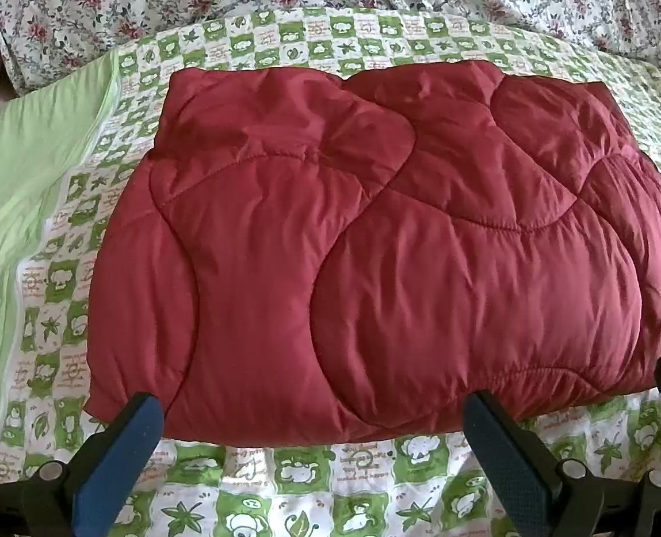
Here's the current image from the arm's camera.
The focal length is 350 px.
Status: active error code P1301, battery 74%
Query: hey which is further back, the spot at pixel (484, 407) or the spot at pixel (225, 488)
Result: The spot at pixel (225, 488)
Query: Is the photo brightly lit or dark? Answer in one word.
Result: Bright
Query: What's the as-the-crow-flies distance from the bed at (271, 523) to the spot at pixel (50, 402) in millimeters? A rough figure will do.
Result: 215 mm
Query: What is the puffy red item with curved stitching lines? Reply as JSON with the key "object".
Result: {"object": "quilt"}
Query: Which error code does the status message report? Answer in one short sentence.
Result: The error code is P1301.
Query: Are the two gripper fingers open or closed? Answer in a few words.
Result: Open, spread wide apart
